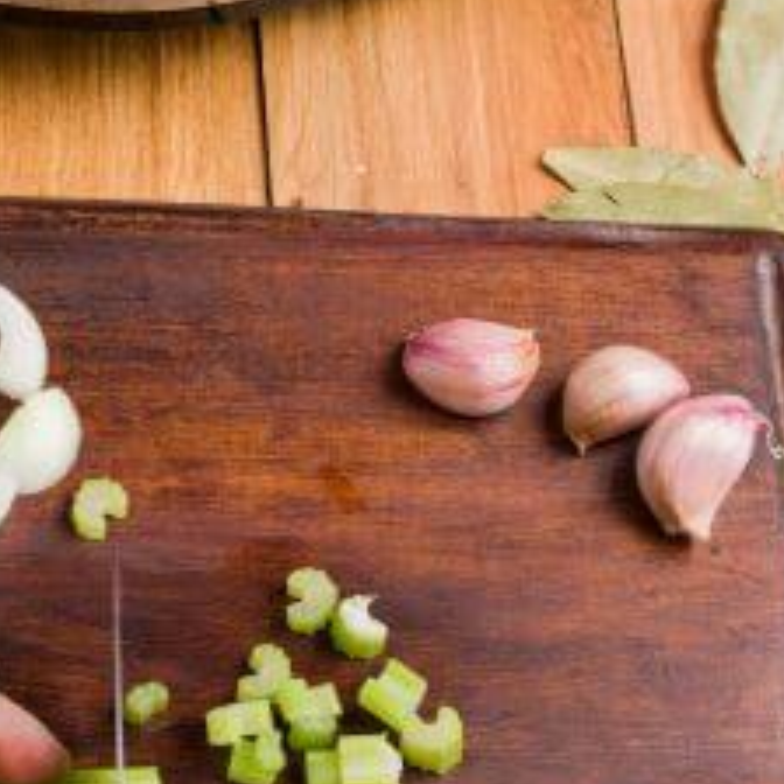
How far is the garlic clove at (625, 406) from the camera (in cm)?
66.0
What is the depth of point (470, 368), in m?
0.66
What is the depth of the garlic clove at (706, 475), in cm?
65.2
